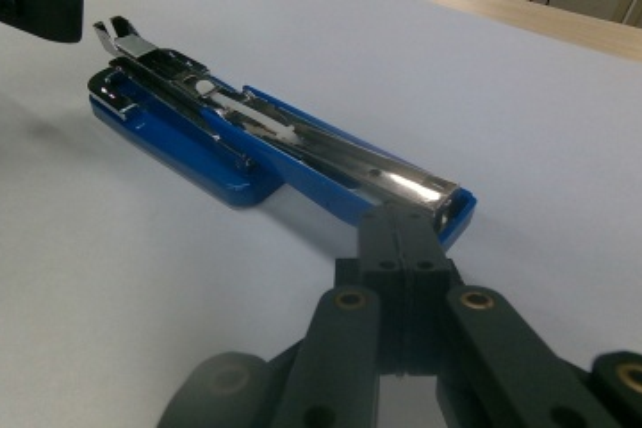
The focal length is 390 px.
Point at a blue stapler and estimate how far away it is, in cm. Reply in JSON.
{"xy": [245, 145], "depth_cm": 15.2}
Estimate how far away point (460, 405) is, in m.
0.064
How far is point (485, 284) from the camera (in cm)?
14.0
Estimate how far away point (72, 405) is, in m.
0.117
